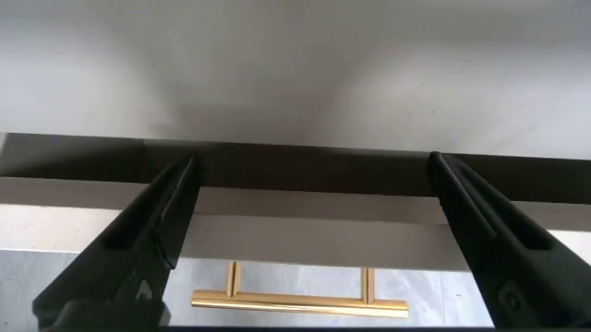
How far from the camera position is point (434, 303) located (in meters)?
0.592

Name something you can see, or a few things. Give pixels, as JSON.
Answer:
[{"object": "gold handle", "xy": [300, 302]}, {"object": "part-open drawer", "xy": [305, 237]}]

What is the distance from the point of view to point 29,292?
629 millimetres

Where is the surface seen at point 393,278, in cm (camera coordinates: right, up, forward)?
(20.1, -22.9, 60.5)

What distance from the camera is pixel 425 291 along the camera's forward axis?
0.597m

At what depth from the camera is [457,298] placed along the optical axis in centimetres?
59.4

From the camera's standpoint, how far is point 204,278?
2.026ft

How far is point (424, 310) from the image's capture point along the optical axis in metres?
0.590

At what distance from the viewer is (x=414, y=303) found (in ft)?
1.950

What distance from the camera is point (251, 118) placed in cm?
11.6
